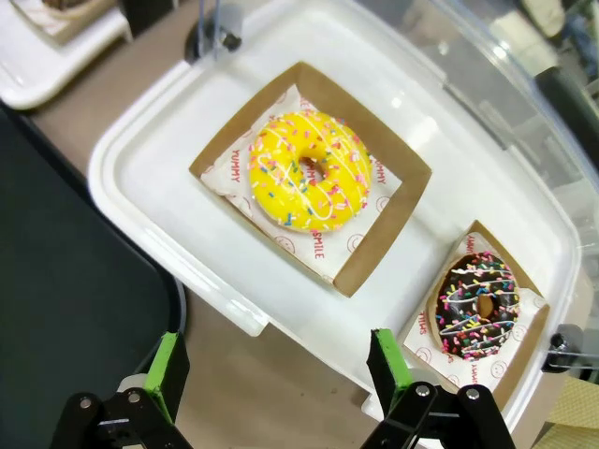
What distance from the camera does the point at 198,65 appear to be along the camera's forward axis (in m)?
0.239

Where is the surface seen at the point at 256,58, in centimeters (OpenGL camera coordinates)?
(-3.9, 15.7, -27.8)

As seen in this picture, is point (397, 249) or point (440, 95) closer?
point (397, 249)

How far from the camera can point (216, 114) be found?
259 millimetres

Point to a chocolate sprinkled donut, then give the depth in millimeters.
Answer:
(479, 306), 247 millimeters

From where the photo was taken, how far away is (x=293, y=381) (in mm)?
243

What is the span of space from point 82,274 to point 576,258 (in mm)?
510

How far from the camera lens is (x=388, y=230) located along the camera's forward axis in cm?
25.5

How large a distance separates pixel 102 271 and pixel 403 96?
1.023 feet

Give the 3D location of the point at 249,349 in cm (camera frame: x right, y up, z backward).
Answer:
(-3.8, -8.8, -24.0)

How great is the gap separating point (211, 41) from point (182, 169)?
0.329ft

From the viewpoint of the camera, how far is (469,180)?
310 mm

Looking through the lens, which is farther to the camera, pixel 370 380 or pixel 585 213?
pixel 585 213

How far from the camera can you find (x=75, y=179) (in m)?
0.220

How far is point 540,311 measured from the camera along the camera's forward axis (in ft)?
0.914

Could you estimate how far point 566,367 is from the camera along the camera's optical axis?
0.790 feet

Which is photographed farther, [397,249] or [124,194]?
[397,249]

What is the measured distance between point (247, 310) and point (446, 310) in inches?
5.93
